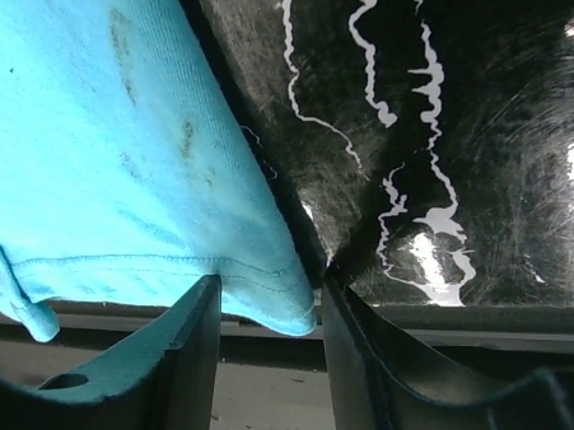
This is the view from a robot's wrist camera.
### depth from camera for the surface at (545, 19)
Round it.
Approximately 8 cm.

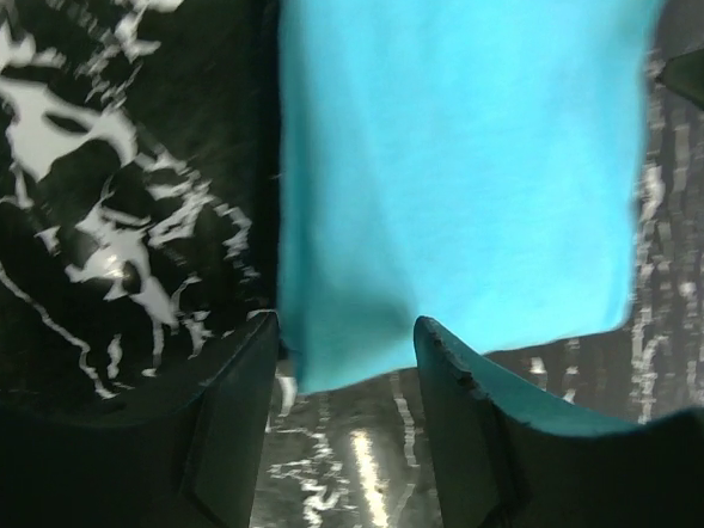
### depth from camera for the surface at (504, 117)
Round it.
Approximately 18 cm.

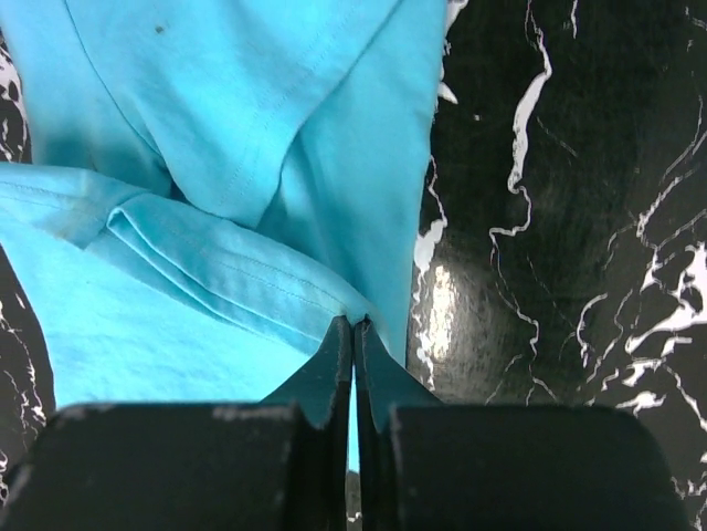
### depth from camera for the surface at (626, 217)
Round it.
Approximately 19 cm.

